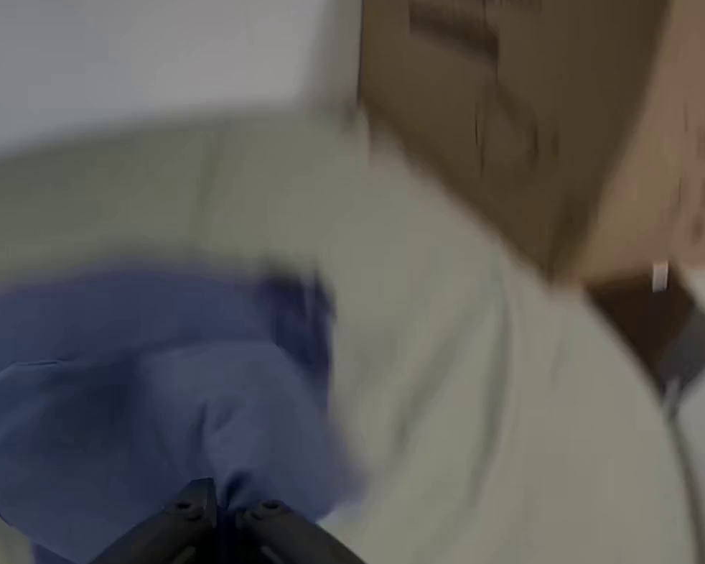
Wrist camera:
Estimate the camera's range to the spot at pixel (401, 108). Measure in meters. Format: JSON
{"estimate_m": 0.660}
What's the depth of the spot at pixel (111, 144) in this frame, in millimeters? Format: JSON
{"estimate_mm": 534}
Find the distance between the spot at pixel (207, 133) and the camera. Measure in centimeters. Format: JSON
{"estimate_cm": 57.9}
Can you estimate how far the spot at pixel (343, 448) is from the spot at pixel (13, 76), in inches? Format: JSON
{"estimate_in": 31.5}
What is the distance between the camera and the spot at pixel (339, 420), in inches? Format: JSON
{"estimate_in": 10.2}
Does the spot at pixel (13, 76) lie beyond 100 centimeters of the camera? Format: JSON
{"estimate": false}
